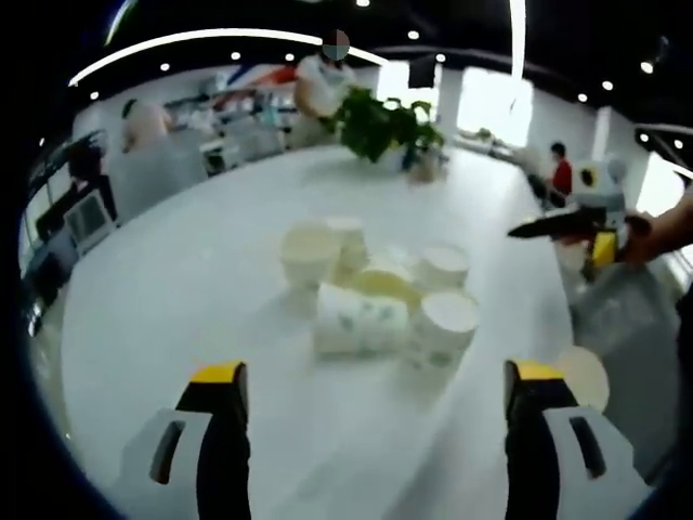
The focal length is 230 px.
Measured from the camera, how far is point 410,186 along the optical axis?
0.662 metres

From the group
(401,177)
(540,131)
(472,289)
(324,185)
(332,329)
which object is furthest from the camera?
(540,131)

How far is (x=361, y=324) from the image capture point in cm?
19.3

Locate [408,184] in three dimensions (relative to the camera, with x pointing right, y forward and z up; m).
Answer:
(0.120, 0.682, 0.255)

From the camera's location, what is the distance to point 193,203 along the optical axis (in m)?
0.544

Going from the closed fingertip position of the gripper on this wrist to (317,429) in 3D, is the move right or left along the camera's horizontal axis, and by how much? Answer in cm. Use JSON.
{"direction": "left", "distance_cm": 4.4}

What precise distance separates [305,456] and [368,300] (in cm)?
15.5

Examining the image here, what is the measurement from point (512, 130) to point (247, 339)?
5311 millimetres

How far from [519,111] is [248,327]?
542.9 centimetres

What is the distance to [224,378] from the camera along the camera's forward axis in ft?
0.249

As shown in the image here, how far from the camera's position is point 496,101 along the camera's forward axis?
3.302 metres

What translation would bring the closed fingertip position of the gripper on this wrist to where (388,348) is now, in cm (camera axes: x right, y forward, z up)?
(1.9, 8.2, -2.6)

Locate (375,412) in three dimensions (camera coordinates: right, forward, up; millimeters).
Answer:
(4, 179, -132)

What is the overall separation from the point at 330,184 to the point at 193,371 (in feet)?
1.929

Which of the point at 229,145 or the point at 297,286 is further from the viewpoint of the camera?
the point at 229,145

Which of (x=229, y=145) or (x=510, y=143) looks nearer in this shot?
(x=229, y=145)

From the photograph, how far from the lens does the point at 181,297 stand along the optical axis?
0.849 ft

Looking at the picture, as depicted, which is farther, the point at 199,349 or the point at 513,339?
the point at 513,339

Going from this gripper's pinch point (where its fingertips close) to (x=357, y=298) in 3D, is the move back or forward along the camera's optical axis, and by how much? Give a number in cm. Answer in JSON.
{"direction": "forward", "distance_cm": 8.2}

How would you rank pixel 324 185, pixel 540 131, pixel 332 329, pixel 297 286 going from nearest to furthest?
pixel 332 329 < pixel 297 286 < pixel 324 185 < pixel 540 131

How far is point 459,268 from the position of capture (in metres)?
0.218

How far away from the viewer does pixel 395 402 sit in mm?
188

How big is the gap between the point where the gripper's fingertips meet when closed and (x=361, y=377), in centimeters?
10.2

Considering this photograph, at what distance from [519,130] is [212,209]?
5.237m

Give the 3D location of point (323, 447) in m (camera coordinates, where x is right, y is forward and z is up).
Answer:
(-0.040, 0.148, -0.153)

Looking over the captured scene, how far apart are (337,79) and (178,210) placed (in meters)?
1.162

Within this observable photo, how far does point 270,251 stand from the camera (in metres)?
0.361
